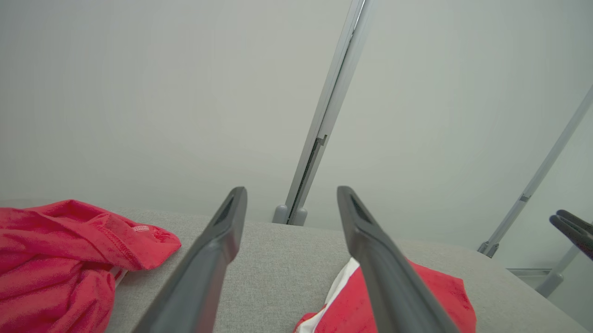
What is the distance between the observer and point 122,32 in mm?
472

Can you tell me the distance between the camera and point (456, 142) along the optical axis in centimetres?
79.2

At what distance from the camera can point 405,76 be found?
65.9 cm

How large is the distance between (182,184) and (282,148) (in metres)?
0.306

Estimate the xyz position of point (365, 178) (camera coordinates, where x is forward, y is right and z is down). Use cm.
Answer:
(78.2, 23.4, 0.1)

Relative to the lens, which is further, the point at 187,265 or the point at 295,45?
the point at 295,45

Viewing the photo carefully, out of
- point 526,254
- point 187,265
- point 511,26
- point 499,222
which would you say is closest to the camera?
point 187,265

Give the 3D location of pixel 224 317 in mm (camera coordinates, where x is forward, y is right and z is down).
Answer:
(224, -72, 139)

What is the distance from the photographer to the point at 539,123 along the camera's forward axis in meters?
0.832

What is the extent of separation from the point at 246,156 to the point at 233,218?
590 mm

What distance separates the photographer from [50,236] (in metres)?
0.159

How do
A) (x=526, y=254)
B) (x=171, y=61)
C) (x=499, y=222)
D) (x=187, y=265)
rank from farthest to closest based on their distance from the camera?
(x=526, y=254), (x=499, y=222), (x=171, y=61), (x=187, y=265)

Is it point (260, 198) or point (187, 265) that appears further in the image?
point (260, 198)

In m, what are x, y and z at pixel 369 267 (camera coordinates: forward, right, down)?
(0.072, 0.023, 0.028)

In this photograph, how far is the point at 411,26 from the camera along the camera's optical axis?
60.1cm

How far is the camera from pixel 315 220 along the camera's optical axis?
2.676 feet

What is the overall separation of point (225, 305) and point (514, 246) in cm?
149.8

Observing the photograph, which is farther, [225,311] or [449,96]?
[449,96]

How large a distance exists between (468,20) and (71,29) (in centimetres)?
99.3

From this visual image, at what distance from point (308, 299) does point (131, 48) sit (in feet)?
2.032

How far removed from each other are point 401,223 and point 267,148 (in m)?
0.618

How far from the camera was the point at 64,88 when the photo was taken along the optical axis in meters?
0.488

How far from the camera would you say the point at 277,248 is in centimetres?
35.5
